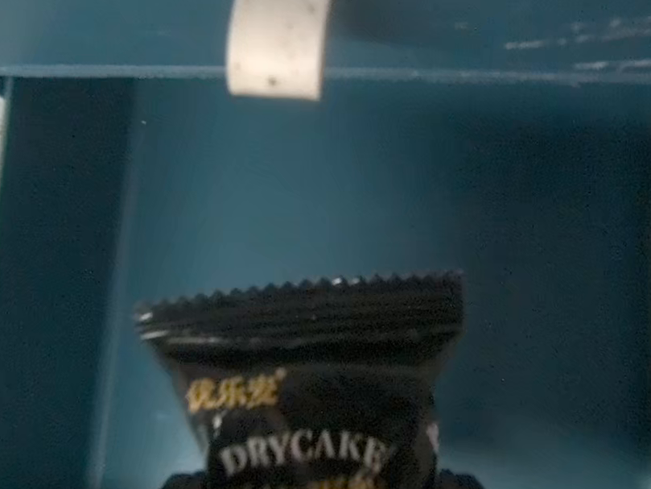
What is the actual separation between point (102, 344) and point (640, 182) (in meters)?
0.18

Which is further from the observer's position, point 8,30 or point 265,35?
point 8,30

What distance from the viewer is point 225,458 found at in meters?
0.09

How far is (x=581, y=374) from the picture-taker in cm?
16.8

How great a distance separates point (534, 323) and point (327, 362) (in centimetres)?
10.6

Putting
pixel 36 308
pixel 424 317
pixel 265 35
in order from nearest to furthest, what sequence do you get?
1. pixel 265 35
2. pixel 424 317
3. pixel 36 308

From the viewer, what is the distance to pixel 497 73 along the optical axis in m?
0.10

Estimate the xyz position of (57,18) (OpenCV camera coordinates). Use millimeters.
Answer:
(-51, -40, 100)

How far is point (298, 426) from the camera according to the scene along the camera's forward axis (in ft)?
0.28

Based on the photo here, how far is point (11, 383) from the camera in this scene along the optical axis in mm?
148

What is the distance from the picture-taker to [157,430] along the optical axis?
185 mm

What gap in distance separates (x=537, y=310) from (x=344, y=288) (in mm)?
105

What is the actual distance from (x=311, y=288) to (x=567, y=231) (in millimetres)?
115

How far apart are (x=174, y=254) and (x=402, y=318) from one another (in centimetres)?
11.9

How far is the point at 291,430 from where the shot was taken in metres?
0.09

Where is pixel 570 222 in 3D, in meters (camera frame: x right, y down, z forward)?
(0.078, -0.007, 0.172)

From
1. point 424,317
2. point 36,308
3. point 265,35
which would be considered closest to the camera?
point 265,35

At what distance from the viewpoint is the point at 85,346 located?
0.584 ft

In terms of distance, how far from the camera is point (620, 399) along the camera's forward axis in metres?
0.17

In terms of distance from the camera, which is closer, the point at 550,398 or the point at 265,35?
the point at 265,35

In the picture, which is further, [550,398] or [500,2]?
[550,398]

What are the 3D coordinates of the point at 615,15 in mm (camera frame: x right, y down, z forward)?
(46, -34, 83)

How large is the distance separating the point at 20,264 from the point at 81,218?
0.088ft
